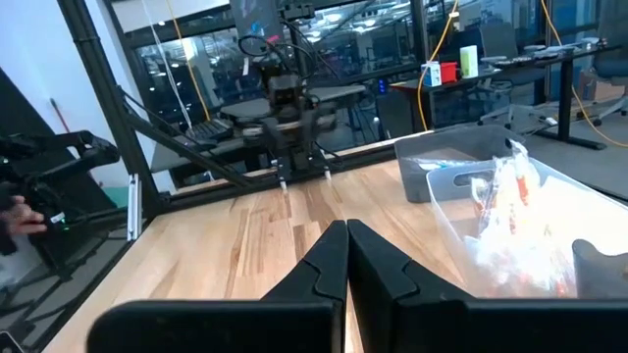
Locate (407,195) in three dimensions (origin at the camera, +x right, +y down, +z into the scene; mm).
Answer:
(147, 33, 537)

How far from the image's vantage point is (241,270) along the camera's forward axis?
0.440m

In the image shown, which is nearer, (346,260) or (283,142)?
(346,260)

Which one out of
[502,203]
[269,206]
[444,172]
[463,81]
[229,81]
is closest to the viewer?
[502,203]

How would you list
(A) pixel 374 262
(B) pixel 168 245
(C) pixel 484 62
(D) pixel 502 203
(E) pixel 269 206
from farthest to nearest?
(C) pixel 484 62, (E) pixel 269 206, (B) pixel 168 245, (D) pixel 502 203, (A) pixel 374 262

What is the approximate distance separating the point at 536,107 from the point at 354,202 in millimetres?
3949

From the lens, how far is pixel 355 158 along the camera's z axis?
77.0 cm

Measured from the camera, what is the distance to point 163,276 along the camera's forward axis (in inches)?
18.20

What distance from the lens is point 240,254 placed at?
0.480 meters

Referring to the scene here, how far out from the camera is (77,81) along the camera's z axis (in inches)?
82.57

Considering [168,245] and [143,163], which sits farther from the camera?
[143,163]

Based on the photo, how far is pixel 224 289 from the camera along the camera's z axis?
1.328ft

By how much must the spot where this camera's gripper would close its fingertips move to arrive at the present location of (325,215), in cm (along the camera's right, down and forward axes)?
(-0.3, 4.9, 44.0)

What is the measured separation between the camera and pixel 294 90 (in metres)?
0.570

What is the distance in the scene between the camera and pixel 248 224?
0.573m

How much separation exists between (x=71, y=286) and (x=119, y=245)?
0.113 meters

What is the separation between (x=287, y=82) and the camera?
567 mm

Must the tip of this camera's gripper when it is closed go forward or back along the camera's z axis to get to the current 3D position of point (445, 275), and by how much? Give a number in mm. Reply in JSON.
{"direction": "forward", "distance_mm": 243}

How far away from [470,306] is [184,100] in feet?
11.581

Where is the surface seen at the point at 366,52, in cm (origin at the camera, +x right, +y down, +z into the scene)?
(49.6, -134.2, 343.1)

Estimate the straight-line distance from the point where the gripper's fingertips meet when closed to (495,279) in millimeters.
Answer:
246

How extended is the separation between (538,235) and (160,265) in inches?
20.18

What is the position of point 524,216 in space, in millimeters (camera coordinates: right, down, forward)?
(220, 44, 339)

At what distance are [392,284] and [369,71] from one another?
364.2 cm

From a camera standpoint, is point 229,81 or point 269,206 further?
point 229,81

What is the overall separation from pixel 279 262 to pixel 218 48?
3197 mm

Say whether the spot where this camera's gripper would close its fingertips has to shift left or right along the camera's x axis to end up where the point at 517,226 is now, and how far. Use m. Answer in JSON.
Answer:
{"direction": "right", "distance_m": 0.197}
